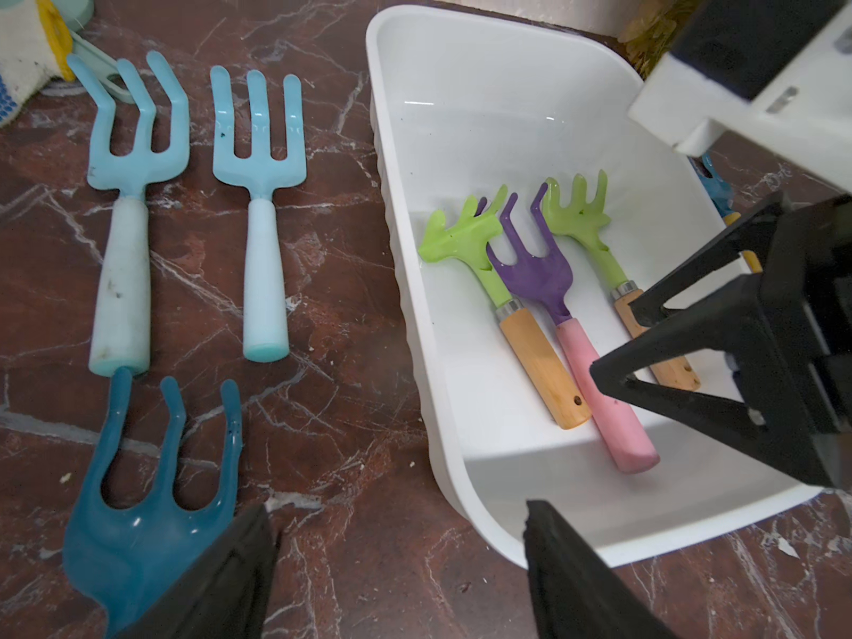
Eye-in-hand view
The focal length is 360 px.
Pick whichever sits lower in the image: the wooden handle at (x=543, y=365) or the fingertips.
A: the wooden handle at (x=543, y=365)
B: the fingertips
B
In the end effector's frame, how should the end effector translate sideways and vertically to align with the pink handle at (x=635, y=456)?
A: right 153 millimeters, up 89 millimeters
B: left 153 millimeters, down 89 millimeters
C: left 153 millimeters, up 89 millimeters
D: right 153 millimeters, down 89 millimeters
D
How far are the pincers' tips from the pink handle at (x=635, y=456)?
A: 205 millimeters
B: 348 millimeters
A
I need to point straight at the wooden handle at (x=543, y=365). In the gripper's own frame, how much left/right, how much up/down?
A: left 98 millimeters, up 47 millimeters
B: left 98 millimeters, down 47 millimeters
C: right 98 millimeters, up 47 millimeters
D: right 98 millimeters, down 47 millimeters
D
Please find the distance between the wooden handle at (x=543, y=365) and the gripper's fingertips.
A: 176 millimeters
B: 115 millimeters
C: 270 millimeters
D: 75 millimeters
A
